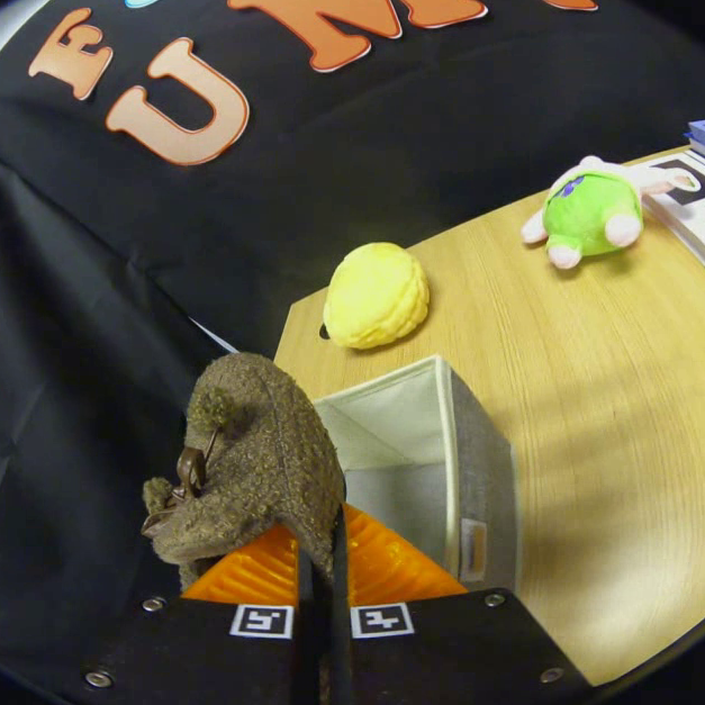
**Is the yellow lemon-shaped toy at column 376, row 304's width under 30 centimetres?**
Yep

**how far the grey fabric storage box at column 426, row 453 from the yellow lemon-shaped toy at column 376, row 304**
About 0.227 metres

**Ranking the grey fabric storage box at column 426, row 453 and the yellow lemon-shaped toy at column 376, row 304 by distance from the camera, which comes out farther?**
The yellow lemon-shaped toy

